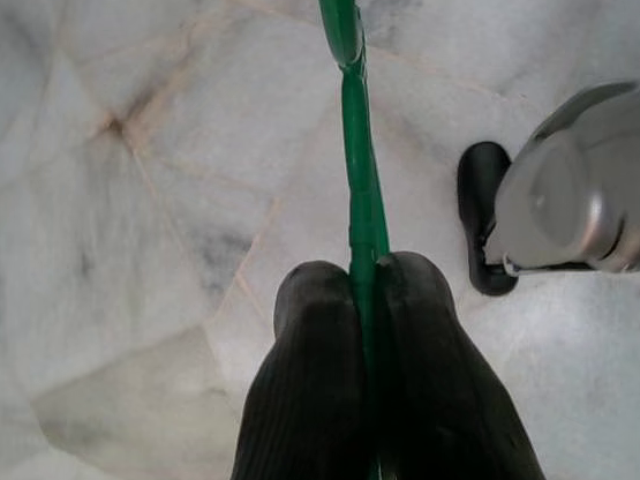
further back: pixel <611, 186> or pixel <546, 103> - pixel <546, 103>
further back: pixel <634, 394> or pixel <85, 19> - pixel <85, 19>
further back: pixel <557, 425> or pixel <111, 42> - pixel <111, 42>
